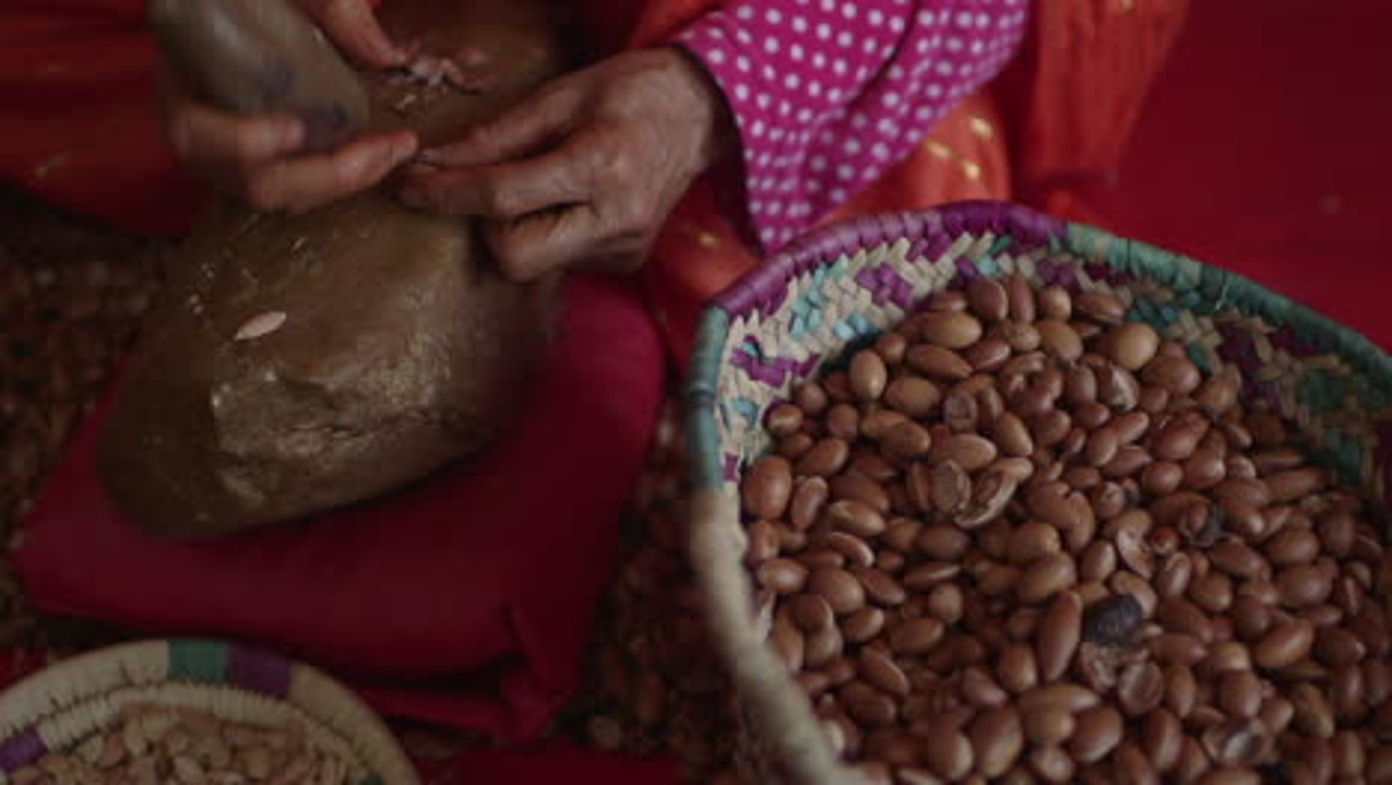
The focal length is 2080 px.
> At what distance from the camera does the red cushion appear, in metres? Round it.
Around 1.08 m
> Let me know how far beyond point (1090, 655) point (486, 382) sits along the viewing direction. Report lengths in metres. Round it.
Around 0.17 m
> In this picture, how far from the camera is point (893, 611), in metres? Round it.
Around 0.93 m
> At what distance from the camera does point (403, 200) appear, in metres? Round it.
Around 1.02 m
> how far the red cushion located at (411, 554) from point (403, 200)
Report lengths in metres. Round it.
Around 0.19 m
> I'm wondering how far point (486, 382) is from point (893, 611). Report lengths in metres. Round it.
Around 0.26 m
